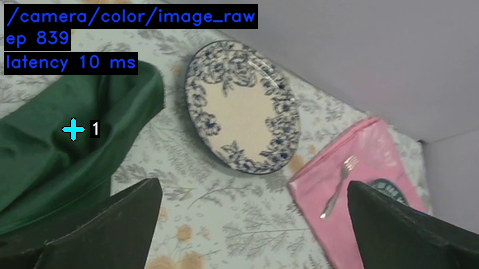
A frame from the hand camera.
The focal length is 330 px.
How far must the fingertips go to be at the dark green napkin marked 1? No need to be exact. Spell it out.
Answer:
twenty-five centimetres
